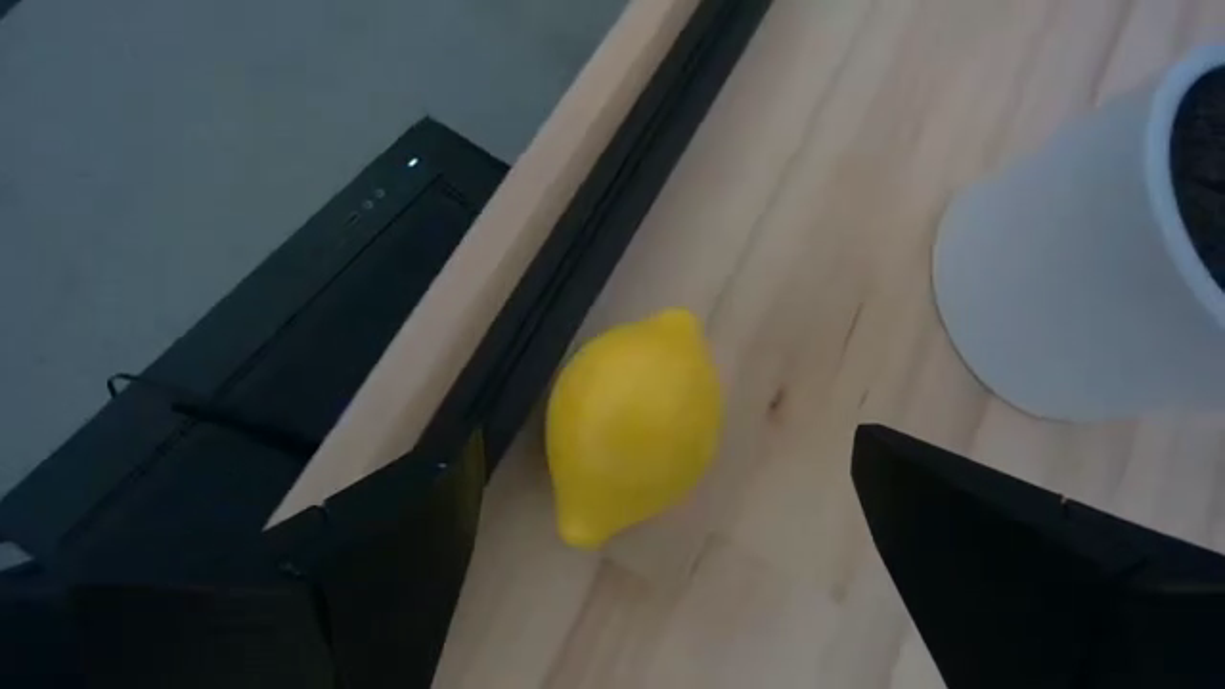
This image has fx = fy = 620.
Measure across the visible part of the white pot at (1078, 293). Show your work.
True span: about 7.1 cm
Opposite edges: (938, 233), (1185, 233)
Apparent span = 1185 - 938 = 247 px
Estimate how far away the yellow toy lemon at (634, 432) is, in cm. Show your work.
True span: about 4.6 cm
Opposite edges: (617, 328), (649, 515)
Apparent span = sqrt((649 - 617)^2 + (515 - 328)^2) = 190 px
Distance from the camera = focal length * true span / apparent span = 620 * 4.6 / 190 = 15.0 cm
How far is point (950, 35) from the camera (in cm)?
23.8
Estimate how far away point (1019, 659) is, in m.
0.07
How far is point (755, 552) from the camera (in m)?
0.18
